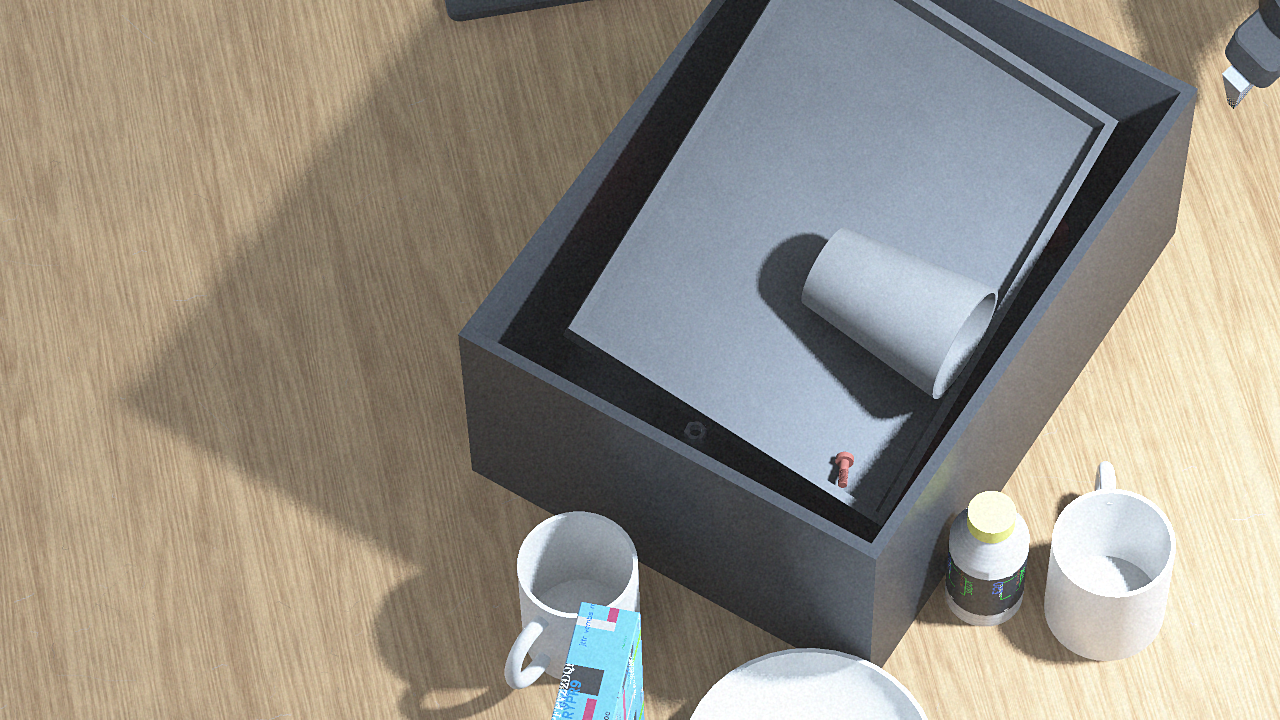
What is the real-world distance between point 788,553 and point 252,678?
35.9 cm

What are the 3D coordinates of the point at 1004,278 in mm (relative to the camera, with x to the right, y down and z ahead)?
(232, -52, 2842)

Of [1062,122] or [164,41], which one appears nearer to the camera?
[1062,122]

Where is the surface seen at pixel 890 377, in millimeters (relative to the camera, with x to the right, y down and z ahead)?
(158, 11, 2812)

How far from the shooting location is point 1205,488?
2881 mm

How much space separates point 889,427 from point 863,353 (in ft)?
0.163

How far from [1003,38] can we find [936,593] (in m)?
0.366

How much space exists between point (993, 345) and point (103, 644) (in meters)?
0.613

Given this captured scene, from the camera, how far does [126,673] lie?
2.827 metres

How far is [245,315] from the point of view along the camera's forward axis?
296.2cm

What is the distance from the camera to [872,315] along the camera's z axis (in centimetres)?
275.0

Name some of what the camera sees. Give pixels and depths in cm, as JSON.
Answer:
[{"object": "mug", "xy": [563, 580], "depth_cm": 284.7}, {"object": "cup", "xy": [900, 307], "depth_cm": 274.2}]

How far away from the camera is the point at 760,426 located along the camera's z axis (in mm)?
2788

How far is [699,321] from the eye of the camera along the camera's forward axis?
279.5cm

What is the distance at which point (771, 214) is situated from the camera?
2820mm

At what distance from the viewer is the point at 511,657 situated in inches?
108.30

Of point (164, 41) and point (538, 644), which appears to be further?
point (164, 41)
